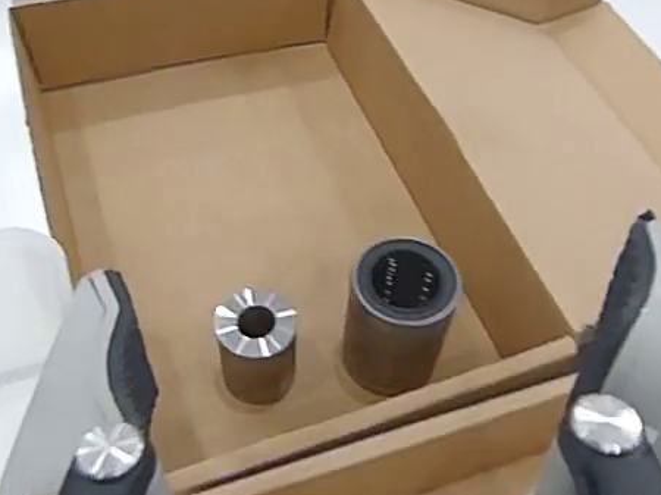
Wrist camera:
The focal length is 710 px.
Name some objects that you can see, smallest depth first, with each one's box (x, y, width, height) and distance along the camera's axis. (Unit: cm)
1. silver metal cylinder: [213, 286, 84, 119], 34.1 cm
2. silver metal cylinder: [342, 238, 121, 157], 35.2 cm

